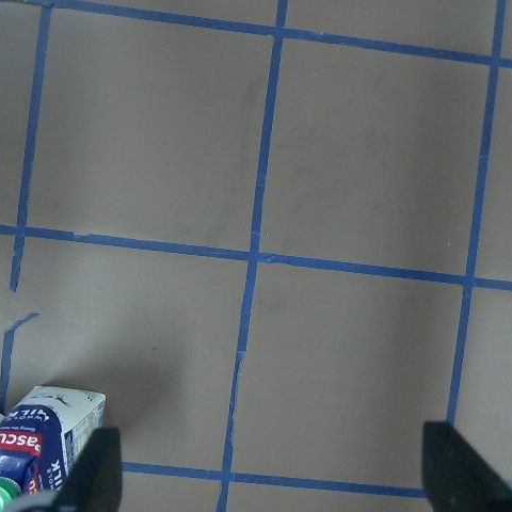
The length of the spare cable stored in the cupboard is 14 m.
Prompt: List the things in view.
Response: A printed carton, a grey surface marked with blue lines, and dark gripper fingers at the bottom edge.

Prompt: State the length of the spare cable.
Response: 14 m

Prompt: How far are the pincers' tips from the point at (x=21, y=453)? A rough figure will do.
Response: Approximately 27 cm.

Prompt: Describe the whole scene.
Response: The camera looks down on a plain grey surface divided into a grid by blue lines, some of them broken or peeling at the left. A white, blue and red carton sits in the lower left corner, partly cut off by the edge of the photo. Two blurry dark gripper fingers show at the bottom, and most of the surface is empty.

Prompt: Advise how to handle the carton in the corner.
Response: Grip its sides gently, without crushing it.

